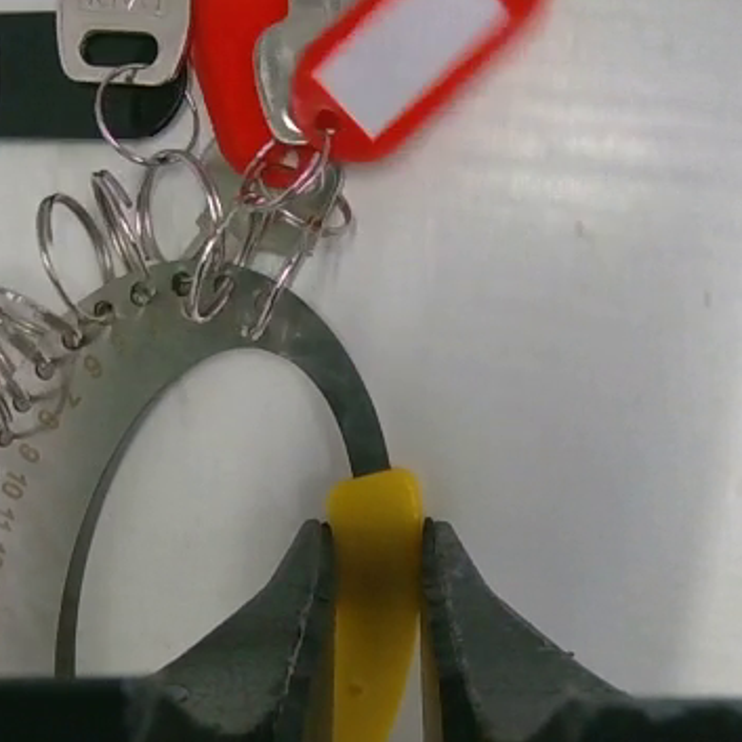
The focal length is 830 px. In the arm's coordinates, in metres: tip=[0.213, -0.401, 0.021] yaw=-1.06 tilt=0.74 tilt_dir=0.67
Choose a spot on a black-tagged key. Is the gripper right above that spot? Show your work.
Black-tagged key: at (3, 89)
Spot straight below the gripper: (390, 538)
Offset right in the image ≈ -0.069 m
Offset up in the image ≈ 0.081 m
Image right, in the arm's axes = (cos(yaw), sin(yaw)) = (cos(-1.06), sin(-1.06)) = (0.489, -0.872)
Image up, in the arm's axes = (-sin(yaw), cos(yaw)) = (0.872, 0.489)
Move = offset right × image right + offset up × image up = -0.069 × (0.489, -0.872) + 0.081 × (0.872, 0.489) = (0.037, 0.100) m
Goal = tip + move = (0.213, -0.401) + (0.037, 0.100) = (0.250, -0.301) m
Length of the move = √(0.037² + 0.100²) = 0.107 m
Lined up (within 0.02 m)? 0.107 ≥ 0.02, so no
